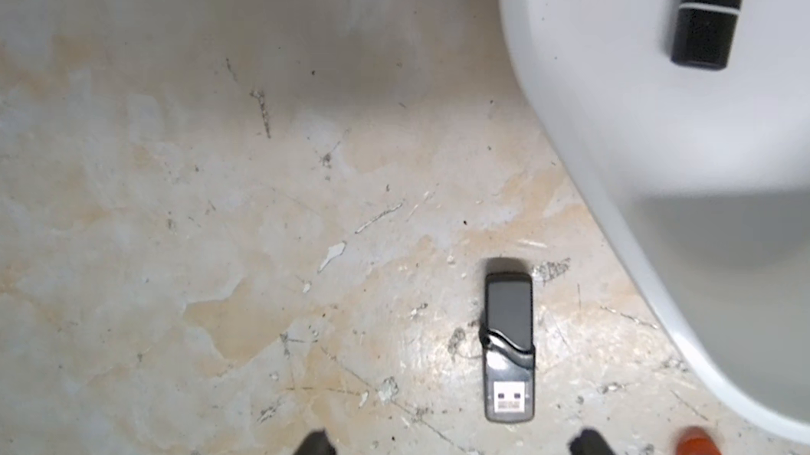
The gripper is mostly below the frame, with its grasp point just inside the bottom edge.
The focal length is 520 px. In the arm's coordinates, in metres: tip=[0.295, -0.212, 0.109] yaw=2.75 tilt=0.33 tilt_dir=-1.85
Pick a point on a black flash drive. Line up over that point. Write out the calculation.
Black flash drive: pixel (506, 328)
Spot straight below the gripper: (480, 268)
Error right in the image ≈ 0.009 m
Error up in the image ≈ -0.019 m
Image right, in the arm's axes = (cos(yaw), sin(yaw)) = (cos(2.75), sin(2.75)) = (-0.924, 0.382)
Image up, in the arm's axes = (-sin(yaw), cos(yaw)) = (-0.382, -0.924)
Move = error right × image right + error up × image up = 0.009 × (-0.924, 0.382) + (-0.019) × (-0.382, -0.924) = (-0.001, 0.021) m
Goal = tip + move = (0.295, -0.212) + (-0.001, 0.021) = (0.294, -0.191) m
Length of the move = √((-0.001)² + 0.021²) = 0.021 m
Already lined up (within 0.02 m)? 0.021 ≥ 0.02, so no
